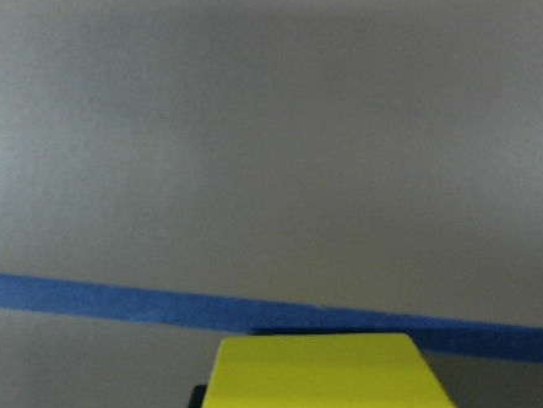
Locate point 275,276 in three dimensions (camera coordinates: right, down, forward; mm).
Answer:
(1, 20, 157)

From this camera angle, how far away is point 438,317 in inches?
6.08

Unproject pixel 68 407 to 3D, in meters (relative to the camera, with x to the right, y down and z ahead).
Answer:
(-0.060, 0.060, 0.167)

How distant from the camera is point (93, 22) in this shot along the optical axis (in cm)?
15.2

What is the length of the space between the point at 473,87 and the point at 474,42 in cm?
1.1

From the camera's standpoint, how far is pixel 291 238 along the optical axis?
0.509 feet

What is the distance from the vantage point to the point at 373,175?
0.496 feet

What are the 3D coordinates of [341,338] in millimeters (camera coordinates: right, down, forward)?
(18, 35, 148)

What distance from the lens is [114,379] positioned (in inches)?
6.47

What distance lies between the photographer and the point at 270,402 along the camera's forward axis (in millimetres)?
117

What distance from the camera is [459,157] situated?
149 millimetres

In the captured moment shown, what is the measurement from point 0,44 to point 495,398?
6.56 inches

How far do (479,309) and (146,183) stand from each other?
0.097 metres

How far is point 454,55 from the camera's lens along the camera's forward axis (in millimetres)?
146

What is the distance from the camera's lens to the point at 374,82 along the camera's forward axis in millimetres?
148

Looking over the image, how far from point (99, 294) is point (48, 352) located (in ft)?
0.079

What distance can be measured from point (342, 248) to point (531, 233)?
1.95 inches

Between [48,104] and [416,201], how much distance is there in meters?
0.103
